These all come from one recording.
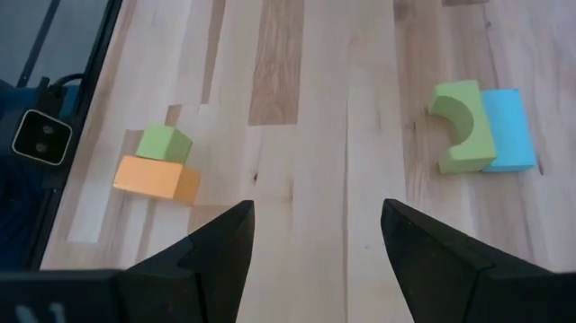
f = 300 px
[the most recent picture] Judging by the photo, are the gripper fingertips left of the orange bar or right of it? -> Right
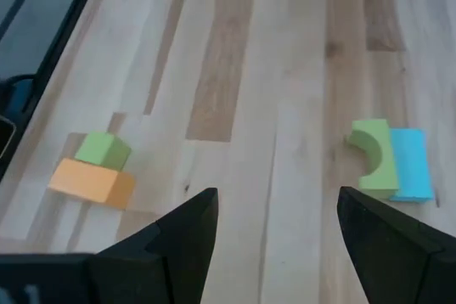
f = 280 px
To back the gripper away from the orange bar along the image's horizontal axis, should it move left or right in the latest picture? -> Right
